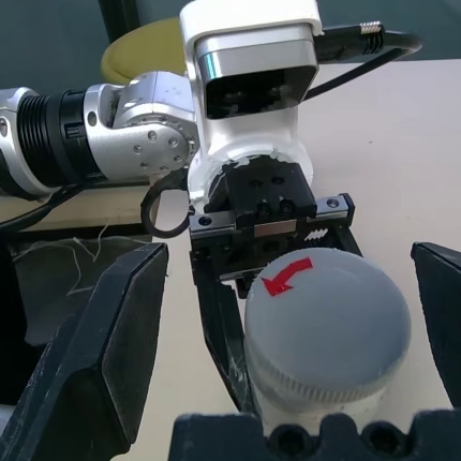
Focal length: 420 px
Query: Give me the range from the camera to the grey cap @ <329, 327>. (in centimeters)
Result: 12.1 cm
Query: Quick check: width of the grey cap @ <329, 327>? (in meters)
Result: 0.048 m
